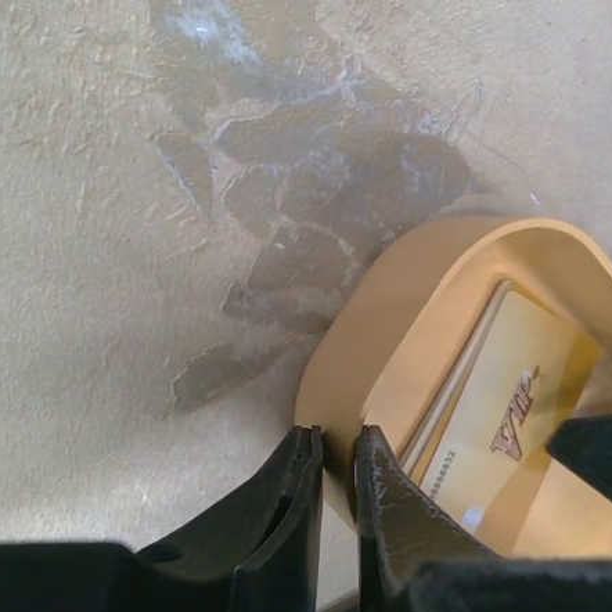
1. distance from camera to the tan credit card located at (511, 400)?
Approx. 20.4 cm.
2. Sideways move to line up with the tan credit card located at (511, 400), please.
5.6 cm right.
